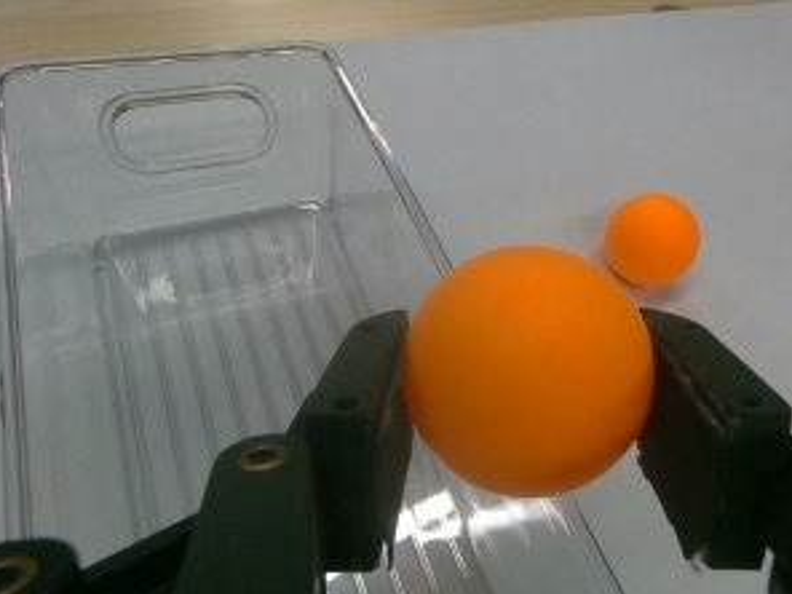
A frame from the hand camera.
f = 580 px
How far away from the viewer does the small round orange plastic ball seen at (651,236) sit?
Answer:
Approximately 9 in.
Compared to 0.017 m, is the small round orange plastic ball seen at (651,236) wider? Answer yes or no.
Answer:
Yes.
